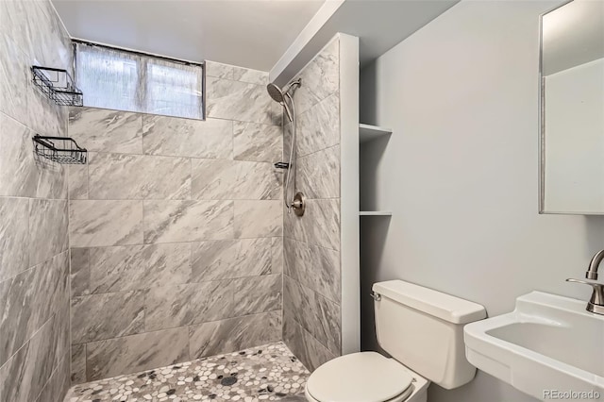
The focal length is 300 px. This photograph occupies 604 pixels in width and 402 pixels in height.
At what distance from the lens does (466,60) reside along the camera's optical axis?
1379 mm

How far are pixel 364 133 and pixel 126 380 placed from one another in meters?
2.26

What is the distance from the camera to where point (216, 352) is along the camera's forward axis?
2.32 m

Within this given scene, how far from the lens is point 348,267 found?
1.71 meters

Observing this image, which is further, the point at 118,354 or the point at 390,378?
the point at 118,354

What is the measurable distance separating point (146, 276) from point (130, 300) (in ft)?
0.60

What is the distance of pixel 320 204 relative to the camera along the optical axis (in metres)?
1.91

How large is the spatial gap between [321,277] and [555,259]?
46.0 inches

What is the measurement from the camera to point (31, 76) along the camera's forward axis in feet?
4.39

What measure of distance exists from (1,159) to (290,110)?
165cm

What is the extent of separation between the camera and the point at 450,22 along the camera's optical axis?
4.80 feet

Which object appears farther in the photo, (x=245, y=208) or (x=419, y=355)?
(x=245, y=208)

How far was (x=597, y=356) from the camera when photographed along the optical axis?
0.90 m

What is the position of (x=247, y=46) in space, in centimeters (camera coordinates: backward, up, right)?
(-209, 108, -38)

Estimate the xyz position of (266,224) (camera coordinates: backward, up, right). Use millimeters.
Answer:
(-2494, -193, -295)

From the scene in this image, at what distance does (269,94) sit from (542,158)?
6.05ft

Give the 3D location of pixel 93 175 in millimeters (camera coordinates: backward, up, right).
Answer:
(-1993, 173, -1386)

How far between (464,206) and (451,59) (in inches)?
28.1

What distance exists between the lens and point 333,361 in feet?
5.08

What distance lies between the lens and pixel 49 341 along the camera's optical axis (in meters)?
1.53
